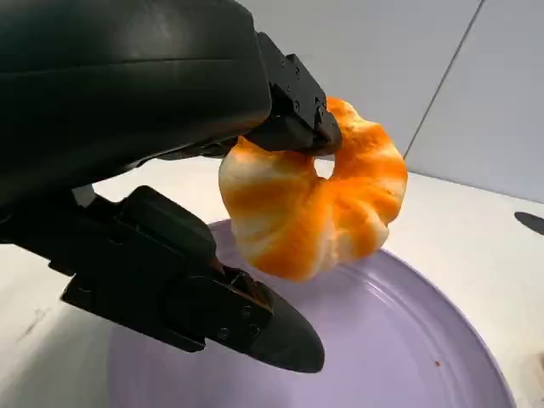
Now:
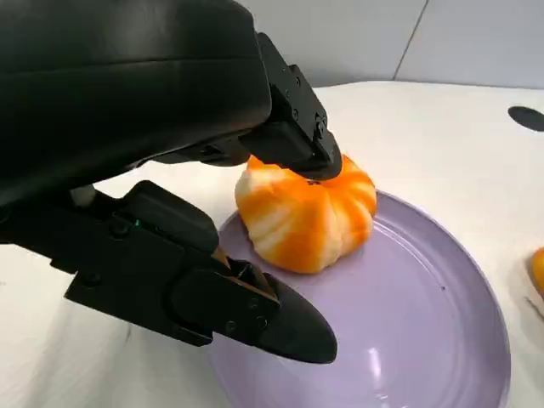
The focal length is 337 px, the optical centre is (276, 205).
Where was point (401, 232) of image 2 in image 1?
[393, 293]
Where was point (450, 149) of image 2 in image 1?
[454, 234]
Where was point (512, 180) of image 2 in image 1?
[521, 274]
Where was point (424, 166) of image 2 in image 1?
[425, 244]
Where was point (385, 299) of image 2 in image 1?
[366, 363]
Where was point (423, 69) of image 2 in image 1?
[430, 164]
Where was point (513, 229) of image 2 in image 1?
[525, 322]
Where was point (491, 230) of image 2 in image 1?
[499, 318]
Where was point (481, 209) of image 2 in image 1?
[487, 295]
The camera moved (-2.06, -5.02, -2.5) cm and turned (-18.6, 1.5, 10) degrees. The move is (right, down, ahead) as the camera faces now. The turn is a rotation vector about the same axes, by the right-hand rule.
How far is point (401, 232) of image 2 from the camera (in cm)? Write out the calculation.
Match in image 1: (393, 293)
Lens distortion: small
Without the rotation = (393, 293) rotated by (18.6, -1.5, -10) degrees = (385, 162)
Parallax in y = 162 - 232 = -70 px
Pixels from centre = 162 - 205 = -43 px
Depth = (focal length × move down - pixels from centre × move ahead) / parallax = (337 × (-5.02) - (-43) × (-2.5)) / (-70) = (-1691.74 - 107.5) / (-70) = -1799.24 / (-70) = 25.7 cm
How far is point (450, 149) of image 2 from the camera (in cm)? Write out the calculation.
Match in image 1: (454, 234)
Lens distortion: small
Without the rotation = (454, 234) rotated by (18.6, -1.5, -10) degrees = (442, 92)
Parallax in y = 92 - 149 = -57 px
Pixels from centre = 92 - 205 = -113 px
Depth = (focal length × move down - pixels from centre × move ahead) / parallax = (337 × (-5.02) - (-113) × (-2.5)) / (-57) = (-1691.74 - 282.5) / (-57) = -1974.24 / (-57) = 34.6 cm
